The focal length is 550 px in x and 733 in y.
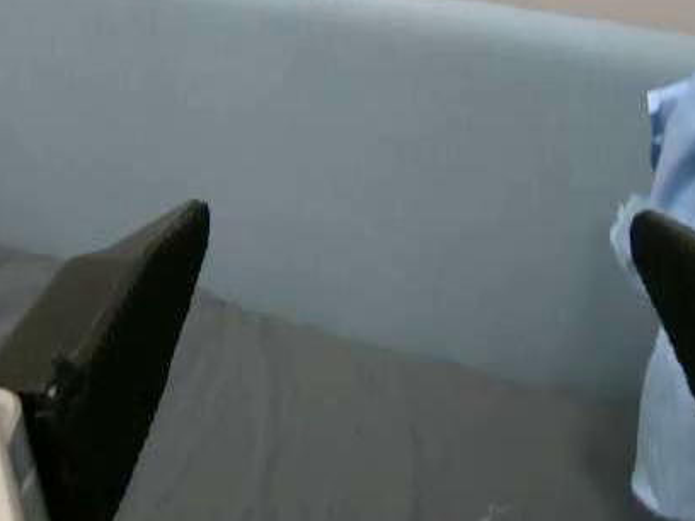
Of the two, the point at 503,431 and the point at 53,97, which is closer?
the point at 503,431

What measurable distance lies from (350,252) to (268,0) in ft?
0.947

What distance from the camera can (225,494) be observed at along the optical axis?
1.618 feet

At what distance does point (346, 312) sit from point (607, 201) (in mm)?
380

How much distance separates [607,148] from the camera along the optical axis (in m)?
0.707

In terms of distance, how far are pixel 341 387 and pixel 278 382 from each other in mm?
72

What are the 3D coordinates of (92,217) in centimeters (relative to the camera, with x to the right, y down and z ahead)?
(-39.7, -5.2, 88.7)

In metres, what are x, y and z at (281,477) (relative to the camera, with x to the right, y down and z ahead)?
(-0.059, 0.148, 0.518)

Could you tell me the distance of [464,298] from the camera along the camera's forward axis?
786 mm

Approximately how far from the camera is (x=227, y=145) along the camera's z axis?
32.08 inches

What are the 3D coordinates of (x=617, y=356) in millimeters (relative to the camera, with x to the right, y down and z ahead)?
(375, 100, 757)

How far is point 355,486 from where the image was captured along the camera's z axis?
0.518m

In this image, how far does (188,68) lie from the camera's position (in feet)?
2.639

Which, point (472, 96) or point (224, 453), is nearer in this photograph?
point (224, 453)

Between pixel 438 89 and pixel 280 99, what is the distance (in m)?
0.223

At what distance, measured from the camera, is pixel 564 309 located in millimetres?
760

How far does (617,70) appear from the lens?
2.255ft

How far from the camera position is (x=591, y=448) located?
60.8 centimetres

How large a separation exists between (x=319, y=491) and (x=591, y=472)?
11.25 inches

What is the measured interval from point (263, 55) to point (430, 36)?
9.20 inches

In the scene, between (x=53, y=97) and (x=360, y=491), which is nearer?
(x=360, y=491)
